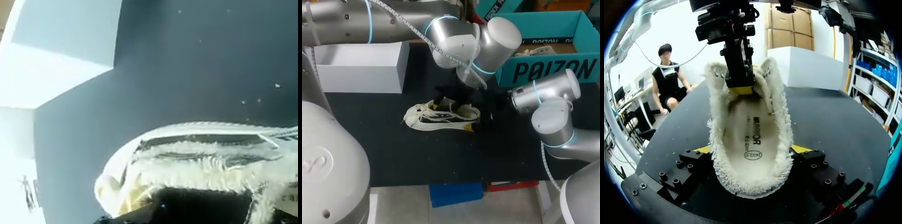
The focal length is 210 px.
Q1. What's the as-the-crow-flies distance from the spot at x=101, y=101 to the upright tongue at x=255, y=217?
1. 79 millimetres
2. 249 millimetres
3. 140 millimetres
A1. 2.

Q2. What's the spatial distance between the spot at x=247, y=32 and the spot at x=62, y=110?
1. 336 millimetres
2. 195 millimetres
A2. 1.

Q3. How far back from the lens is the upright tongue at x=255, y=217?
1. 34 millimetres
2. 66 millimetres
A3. 2.

